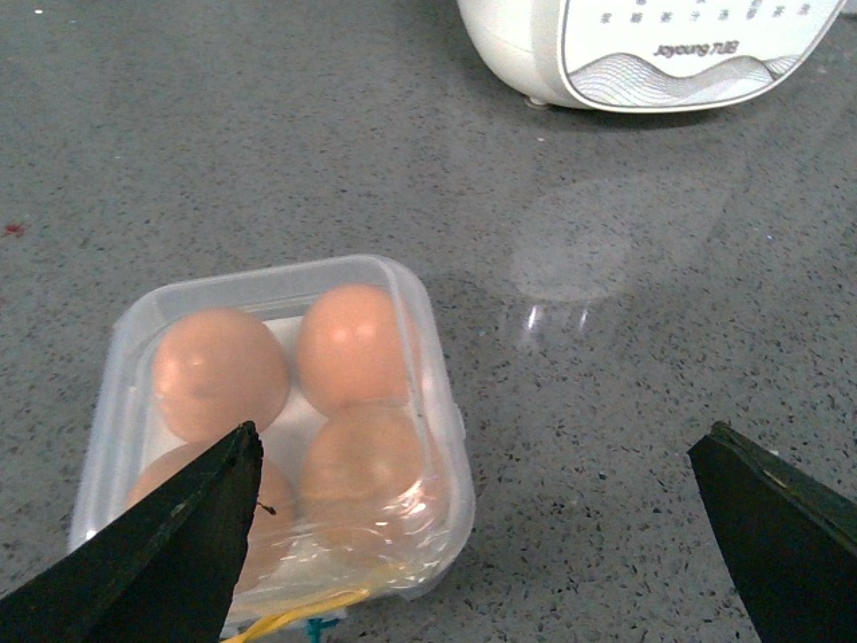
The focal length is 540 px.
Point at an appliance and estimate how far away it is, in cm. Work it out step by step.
Pixel: (605, 54)
Edge pixels: (481, 56), (806, 56)
Size in pixels = 806 - 481 = 325 px
Physical size ~ 17.8 cm
Distance from the camera = focal length * physical size / size in pixels = 540 * 17.8 / 325 = 29.6 cm
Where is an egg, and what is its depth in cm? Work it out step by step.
Pixel: (218, 367)
Edge pixels: (152, 383), (286, 362)
Size in pixels = sqrt((286 - 152)**2 + (383 - 362)**2) = 136 px
Physical size ~ 3.7 cm
Distance from the camera = focal length * physical size / size in pixels = 540 * 3.7 / 136 = 14.7 cm
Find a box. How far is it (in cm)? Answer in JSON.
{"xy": [319, 569], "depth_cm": 13.0}
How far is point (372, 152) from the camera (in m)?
0.31
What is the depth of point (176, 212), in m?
0.27
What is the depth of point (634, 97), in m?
0.29
